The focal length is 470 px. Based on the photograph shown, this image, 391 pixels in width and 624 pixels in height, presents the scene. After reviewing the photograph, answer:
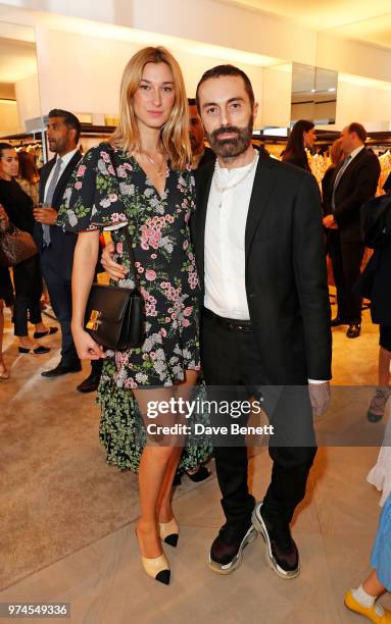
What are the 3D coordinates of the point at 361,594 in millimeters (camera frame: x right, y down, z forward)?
(568, 967, 1594)

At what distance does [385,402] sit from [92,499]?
1.86m

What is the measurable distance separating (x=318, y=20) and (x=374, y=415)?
545 cm

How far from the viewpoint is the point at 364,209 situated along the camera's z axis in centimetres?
228

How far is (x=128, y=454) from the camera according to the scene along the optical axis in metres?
2.34

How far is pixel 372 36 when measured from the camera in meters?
6.43

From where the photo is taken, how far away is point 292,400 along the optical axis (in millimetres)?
1623

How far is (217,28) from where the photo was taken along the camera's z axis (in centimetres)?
533

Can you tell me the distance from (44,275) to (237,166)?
2395 millimetres

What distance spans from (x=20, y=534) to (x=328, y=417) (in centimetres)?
192

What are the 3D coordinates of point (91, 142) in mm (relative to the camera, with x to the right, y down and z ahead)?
(-1132, -1848, 5074)

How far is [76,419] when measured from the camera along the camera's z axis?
303cm

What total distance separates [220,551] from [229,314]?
94 cm

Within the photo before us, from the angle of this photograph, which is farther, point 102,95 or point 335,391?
point 102,95

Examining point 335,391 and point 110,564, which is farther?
point 335,391

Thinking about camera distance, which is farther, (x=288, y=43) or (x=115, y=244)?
(x=288, y=43)

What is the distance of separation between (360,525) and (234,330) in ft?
3.73

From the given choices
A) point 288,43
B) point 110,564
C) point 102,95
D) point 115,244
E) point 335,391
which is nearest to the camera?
point 115,244

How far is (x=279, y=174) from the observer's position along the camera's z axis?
1.45m

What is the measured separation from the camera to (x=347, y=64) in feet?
21.7

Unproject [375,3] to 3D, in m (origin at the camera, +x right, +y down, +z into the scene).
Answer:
(2.11, -3.62, 5.48)

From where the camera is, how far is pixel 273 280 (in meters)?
1.48

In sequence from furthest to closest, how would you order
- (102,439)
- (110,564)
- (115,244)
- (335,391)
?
1. (335,391)
2. (102,439)
3. (110,564)
4. (115,244)
